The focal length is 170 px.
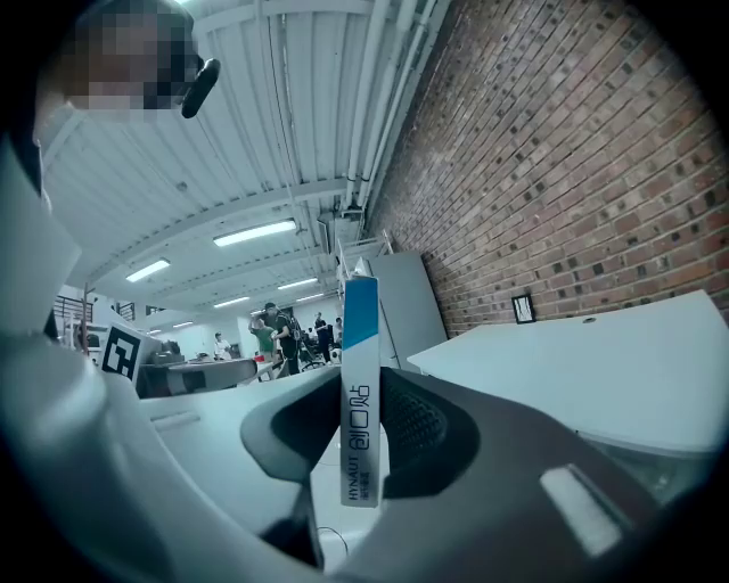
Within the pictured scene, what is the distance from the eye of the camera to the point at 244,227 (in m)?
2.401

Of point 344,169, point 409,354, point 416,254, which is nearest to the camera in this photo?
point 409,354

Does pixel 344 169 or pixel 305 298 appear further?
pixel 305 298

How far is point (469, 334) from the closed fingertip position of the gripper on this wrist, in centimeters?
112.0

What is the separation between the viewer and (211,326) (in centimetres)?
367.3

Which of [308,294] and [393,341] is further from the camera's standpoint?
[308,294]

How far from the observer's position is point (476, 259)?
987 mm

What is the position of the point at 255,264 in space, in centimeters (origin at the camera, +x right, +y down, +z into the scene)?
(-245.8, -43.6, 354.2)

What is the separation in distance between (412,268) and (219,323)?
4.989m

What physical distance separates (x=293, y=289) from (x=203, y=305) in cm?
272.4

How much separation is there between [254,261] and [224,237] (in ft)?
5.677

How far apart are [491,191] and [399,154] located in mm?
1098

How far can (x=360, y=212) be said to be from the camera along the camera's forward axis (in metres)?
2.425

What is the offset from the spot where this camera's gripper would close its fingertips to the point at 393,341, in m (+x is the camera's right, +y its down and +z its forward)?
(0.245, 0.396, 1.187)

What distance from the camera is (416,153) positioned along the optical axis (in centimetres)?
120.9

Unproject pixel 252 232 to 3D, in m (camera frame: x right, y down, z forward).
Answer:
(-1.517, -0.698, 2.061)

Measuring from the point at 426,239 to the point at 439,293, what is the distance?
1.627ft

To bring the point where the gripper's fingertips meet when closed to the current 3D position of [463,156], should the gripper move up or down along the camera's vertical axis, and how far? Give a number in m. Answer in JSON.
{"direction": "up", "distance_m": 0.835}

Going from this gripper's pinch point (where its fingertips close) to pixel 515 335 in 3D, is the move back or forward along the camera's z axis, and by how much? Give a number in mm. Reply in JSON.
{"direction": "forward", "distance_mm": 528}

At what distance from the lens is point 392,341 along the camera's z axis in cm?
129.2

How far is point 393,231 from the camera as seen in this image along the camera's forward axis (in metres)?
2.065

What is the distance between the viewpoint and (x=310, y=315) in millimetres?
4341

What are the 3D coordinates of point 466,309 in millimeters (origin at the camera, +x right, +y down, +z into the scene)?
(781, 192, 1176)

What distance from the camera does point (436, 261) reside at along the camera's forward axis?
1.398 metres

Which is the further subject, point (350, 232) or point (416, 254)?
point (350, 232)

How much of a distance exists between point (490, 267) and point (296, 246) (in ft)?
11.802

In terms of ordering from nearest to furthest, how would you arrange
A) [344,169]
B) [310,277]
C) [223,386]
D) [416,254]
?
[223,386] < [416,254] < [344,169] < [310,277]
